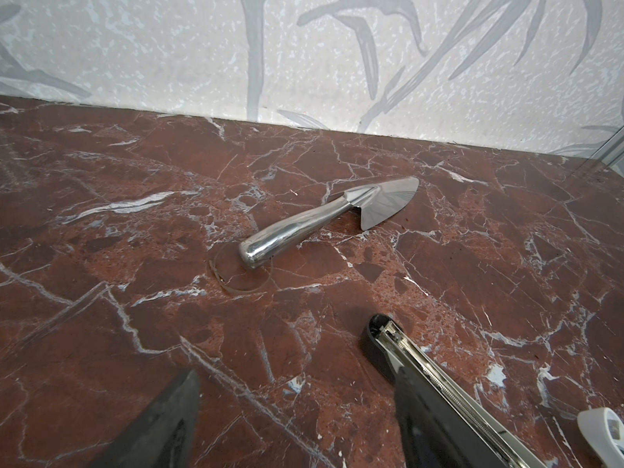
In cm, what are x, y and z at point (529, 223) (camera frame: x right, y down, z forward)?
(30.9, -1.4, 39.6)

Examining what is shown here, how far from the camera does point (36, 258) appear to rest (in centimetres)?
20.3

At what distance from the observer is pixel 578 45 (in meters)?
0.48

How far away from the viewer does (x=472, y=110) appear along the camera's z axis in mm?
522

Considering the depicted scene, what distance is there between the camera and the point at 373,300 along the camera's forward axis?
0.25m

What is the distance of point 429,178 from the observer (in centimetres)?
41.8

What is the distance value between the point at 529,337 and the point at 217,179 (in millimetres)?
362

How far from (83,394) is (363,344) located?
0.20 metres

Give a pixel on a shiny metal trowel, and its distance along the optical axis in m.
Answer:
(327, 218), 0.275 m

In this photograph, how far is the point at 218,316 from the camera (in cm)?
20.9

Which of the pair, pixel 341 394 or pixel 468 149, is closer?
pixel 341 394

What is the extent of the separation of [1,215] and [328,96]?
1.432 ft

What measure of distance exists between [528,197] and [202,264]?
0.50m

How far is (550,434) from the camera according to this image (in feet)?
0.70

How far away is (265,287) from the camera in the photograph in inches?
9.27

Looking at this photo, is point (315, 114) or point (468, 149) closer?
point (315, 114)

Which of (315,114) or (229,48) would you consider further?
(315,114)

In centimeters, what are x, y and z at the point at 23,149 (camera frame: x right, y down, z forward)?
(-32.4, -8.8, 27.3)
